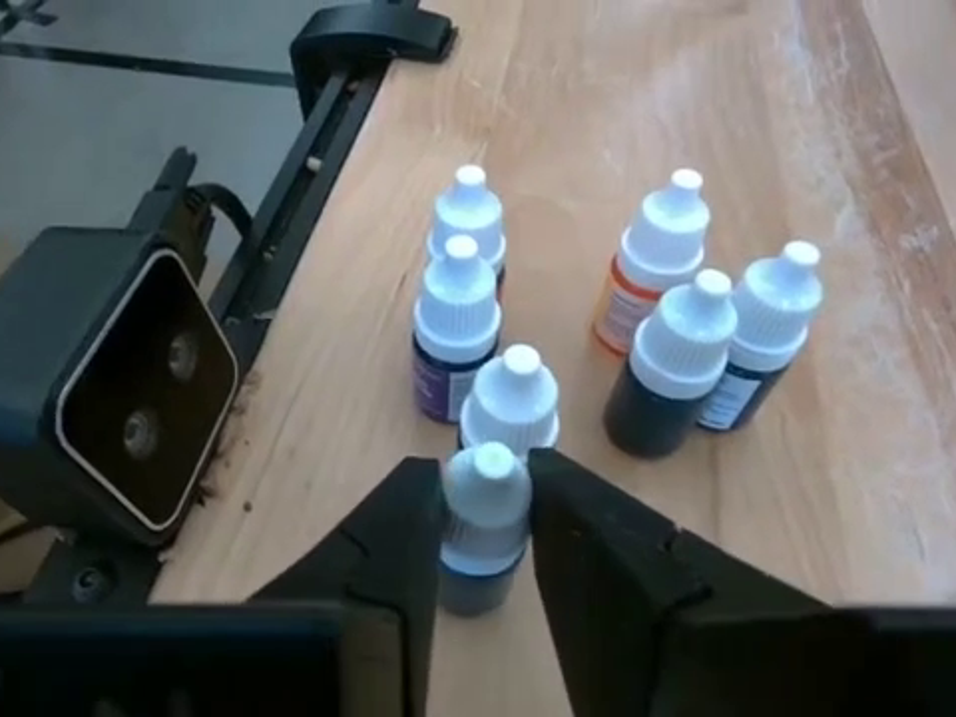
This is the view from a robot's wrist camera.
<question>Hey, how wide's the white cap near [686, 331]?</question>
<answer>15 mm</answer>
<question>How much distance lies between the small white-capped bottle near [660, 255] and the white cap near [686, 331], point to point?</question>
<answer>27 mm</answer>
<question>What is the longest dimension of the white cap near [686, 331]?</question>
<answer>25 mm</answer>
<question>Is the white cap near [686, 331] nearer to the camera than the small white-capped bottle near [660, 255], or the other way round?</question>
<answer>The white cap</answer>
